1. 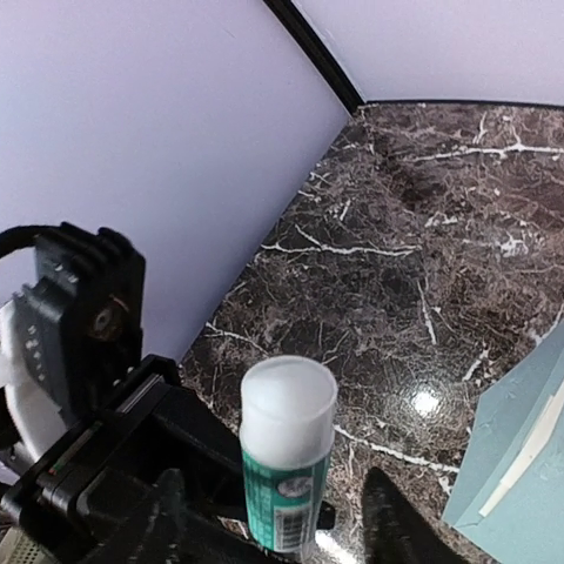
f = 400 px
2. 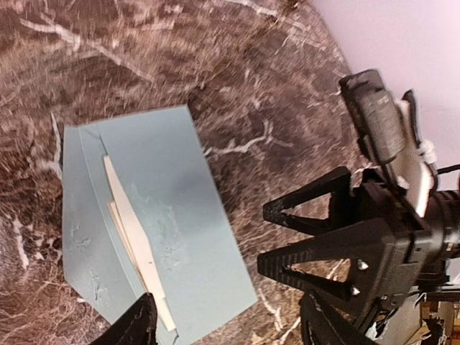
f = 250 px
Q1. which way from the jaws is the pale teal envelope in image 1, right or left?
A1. right

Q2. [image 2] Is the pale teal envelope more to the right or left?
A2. left

